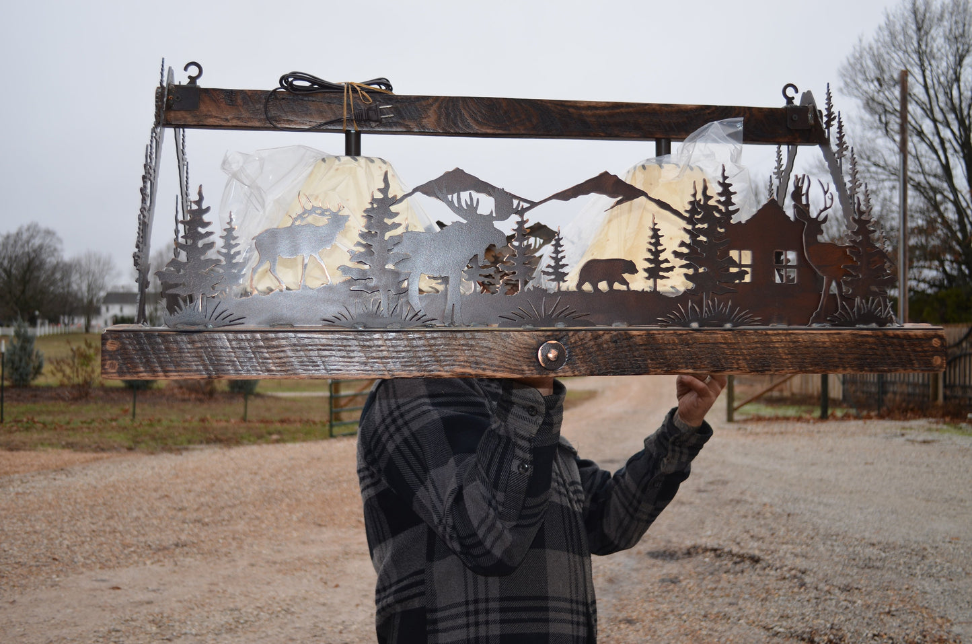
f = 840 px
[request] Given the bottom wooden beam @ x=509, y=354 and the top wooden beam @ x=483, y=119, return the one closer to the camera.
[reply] the bottom wooden beam
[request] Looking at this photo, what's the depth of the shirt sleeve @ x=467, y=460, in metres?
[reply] 1.44 meters
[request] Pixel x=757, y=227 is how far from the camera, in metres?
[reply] 1.30 meters
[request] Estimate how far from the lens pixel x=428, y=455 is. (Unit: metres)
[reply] 1.48 meters
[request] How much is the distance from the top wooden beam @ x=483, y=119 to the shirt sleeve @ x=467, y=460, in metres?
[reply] 0.60 meters
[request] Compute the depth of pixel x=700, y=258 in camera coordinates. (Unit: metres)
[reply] 1.26 meters
